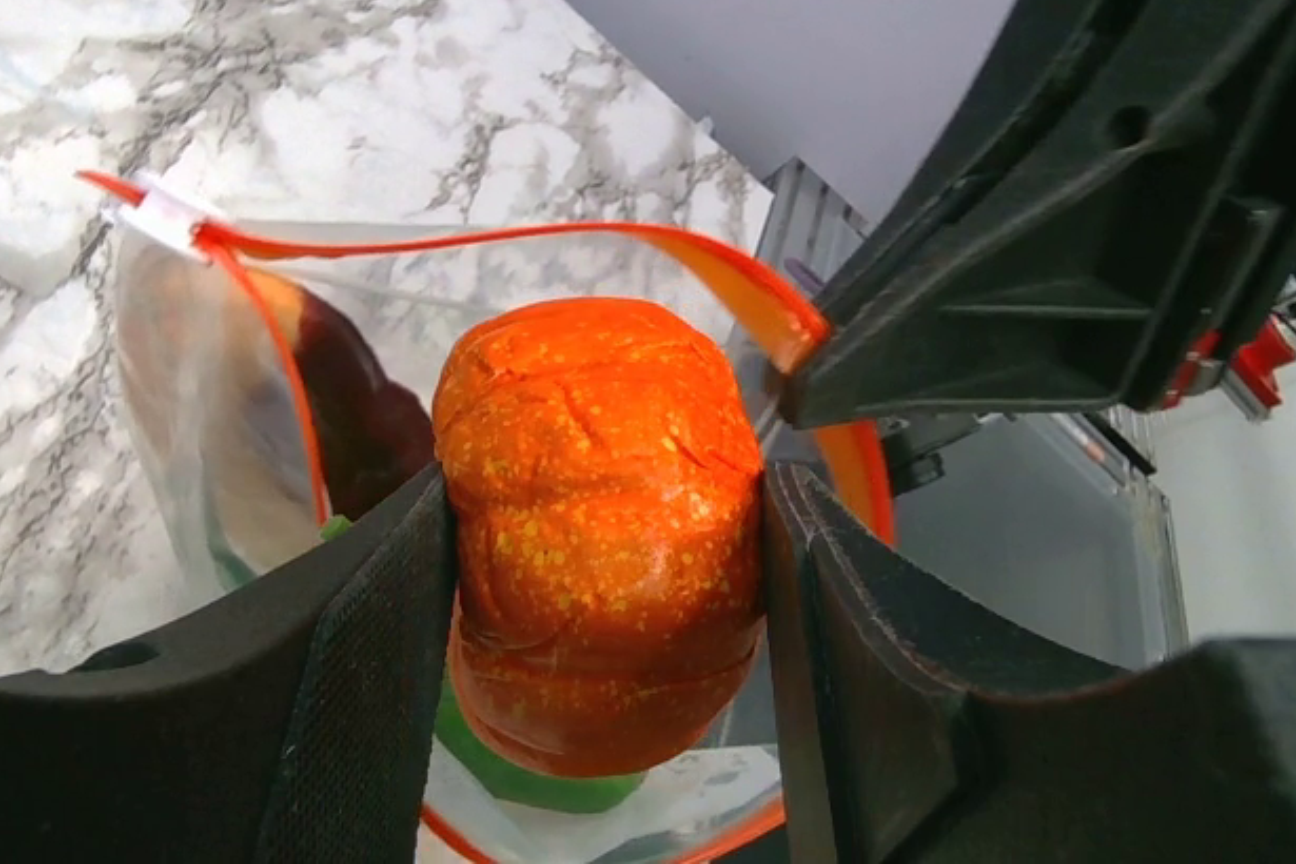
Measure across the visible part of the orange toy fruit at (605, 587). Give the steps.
Real size ≈ 7.2 cm
Opposite edges: (589, 297), (616, 774)
Apparent size = √((616 - 589)² + (774 - 297)²) = 478 px
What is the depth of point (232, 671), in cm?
6.5
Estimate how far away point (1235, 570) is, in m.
2.303
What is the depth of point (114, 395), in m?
0.355
